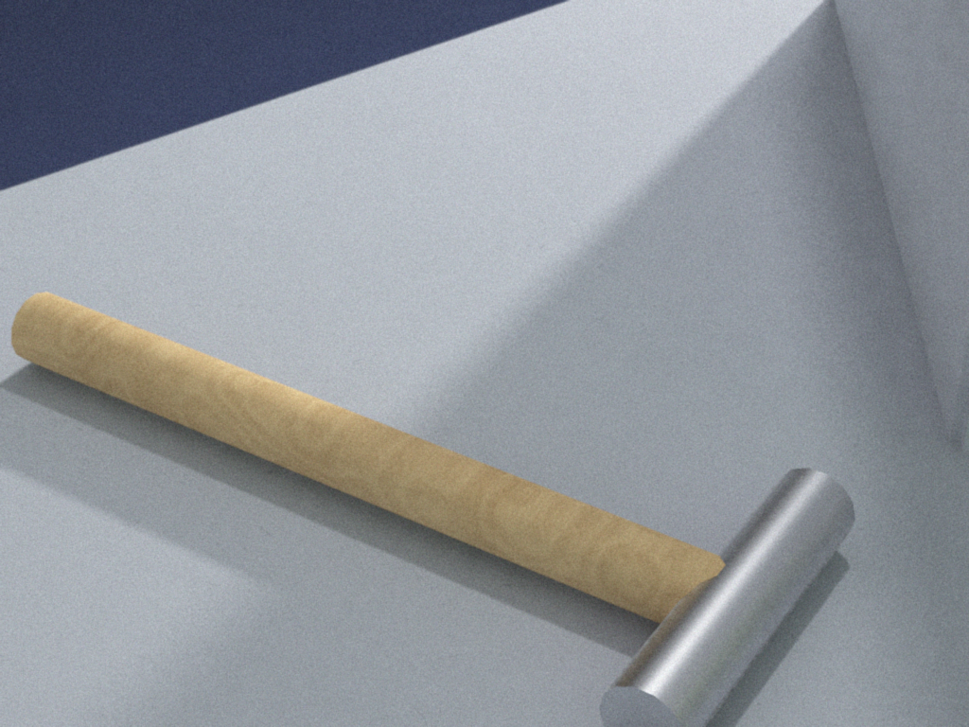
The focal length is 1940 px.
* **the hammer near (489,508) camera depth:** 23 inches.
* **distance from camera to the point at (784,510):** 23 inches.
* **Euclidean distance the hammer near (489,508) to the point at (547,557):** 1 inch.
